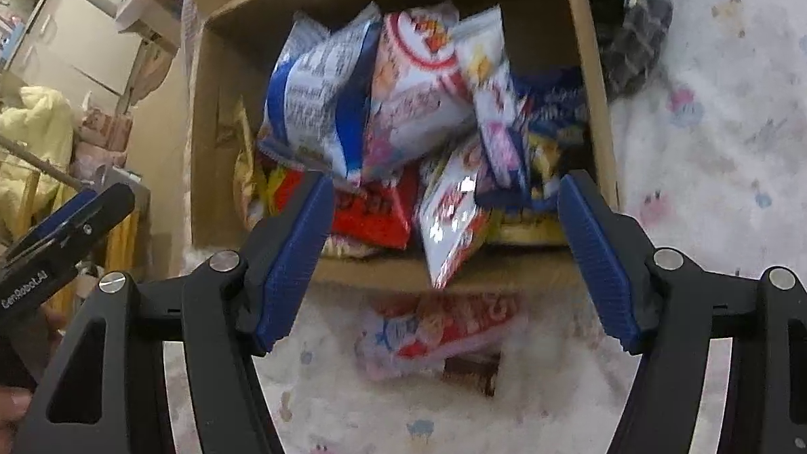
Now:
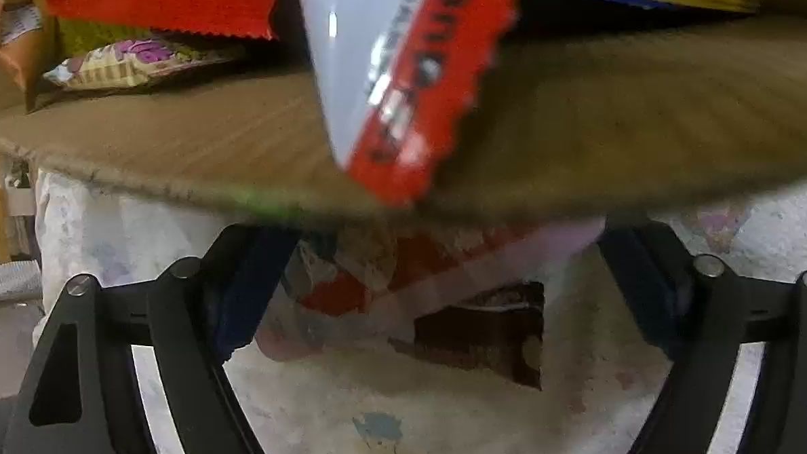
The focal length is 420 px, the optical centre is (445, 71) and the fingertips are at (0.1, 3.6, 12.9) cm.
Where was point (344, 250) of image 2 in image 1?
[420, 331]
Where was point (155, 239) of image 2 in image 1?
[307, 330]
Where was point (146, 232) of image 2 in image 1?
[303, 326]
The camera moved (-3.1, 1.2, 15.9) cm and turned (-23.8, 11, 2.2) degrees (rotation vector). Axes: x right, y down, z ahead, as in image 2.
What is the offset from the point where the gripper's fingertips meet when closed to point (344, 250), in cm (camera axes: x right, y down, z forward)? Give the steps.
Same point in image 1: (420, 331)
Lens distortion: too large to triangulate
Depth by eye ≈ 10.3 cm
Right of the camera ≈ -2.7 cm
Down from the camera ≈ 4.8 cm
From the fingertips = (right, down, depth) - fingertips = (-2.7, 4.8, 10.3) - (0.1, 3.6, 12.9) = (-2.8, 1.2, -2.6) cm
Between the fingers? maybe
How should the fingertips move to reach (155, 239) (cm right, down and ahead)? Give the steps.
Same point in image 1: (307, 330)
Lens distortion: too large to triangulate
Depth by eye ≈ 13.7 cm
Right of the camera ≈ -12.4 cm
Down from the camera ≈ 7.2 cm
From the fingertips = (right, down, depth) - fingertips = (-12.4, 7.2, 13.7) - (0.1, 3.6, 12.9) = (-12.5, 3.6, 0.8) cm
Between the fingers? no
